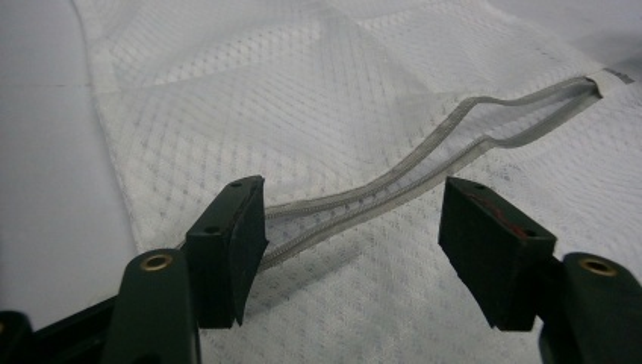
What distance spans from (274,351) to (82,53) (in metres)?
0.204

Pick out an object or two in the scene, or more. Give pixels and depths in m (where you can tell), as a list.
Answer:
- white counter [46,152]: 0.145 m
- grey zipper [408,163]: 0.151 m
- white mesh laundry bag [303,114]

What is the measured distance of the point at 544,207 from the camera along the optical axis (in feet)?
0.464

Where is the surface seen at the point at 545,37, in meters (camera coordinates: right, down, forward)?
(0.160, -0.103, 0.232)

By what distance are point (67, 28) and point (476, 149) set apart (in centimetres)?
25.9

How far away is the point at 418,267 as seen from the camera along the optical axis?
12.0cm

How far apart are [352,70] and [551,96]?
116mm

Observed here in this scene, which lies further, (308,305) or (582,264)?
(308,305)

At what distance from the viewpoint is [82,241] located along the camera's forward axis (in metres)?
0.119

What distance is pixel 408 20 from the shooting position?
8.87 inches

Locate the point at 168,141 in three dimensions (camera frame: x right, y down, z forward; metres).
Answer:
(-0.070, -0.019, 0.152)

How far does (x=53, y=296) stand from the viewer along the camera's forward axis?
0.350 ft

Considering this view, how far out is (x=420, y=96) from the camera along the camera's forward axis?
0.184m

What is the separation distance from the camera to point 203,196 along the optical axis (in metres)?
0.132

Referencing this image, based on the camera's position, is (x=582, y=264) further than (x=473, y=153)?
No

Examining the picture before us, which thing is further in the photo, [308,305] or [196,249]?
[308,305]

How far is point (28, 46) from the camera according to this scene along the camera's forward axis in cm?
19.5

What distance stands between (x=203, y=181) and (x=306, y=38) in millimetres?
123
